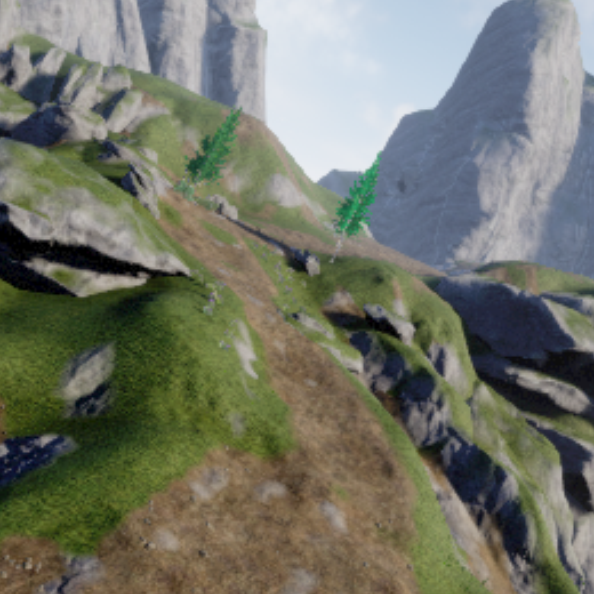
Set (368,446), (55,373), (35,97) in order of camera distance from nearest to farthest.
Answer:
(55,373)
(368,446)
(35,97)

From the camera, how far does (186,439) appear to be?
3056 centimetres

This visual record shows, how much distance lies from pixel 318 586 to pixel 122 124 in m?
56.9

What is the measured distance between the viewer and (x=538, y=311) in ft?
226

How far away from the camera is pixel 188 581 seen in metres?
23.7

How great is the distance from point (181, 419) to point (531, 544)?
23.1m

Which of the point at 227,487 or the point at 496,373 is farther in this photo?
the point at 496,373

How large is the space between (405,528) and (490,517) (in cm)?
1383

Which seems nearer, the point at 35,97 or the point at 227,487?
the point at 227,487

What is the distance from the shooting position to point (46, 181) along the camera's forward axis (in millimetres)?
40711

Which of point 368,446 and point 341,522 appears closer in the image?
point 341,522

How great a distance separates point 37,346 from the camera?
3402cm

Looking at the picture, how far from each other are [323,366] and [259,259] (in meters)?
17.4

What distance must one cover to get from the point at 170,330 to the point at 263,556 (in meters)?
13.1

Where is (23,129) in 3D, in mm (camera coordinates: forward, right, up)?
(63771, -24968, 15387)

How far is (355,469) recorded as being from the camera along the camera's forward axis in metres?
35.5

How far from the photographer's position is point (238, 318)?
142ft

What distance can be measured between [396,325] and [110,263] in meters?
24.5

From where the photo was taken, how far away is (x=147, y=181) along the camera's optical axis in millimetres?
53344

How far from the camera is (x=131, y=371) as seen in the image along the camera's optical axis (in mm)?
33815

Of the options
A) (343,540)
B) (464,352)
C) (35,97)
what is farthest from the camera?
(35,97)

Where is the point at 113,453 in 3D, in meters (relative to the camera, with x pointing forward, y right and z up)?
(28.01, -7.15, -5.91)

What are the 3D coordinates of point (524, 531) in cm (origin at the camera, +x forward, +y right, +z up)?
(4388, 1272, -1315)
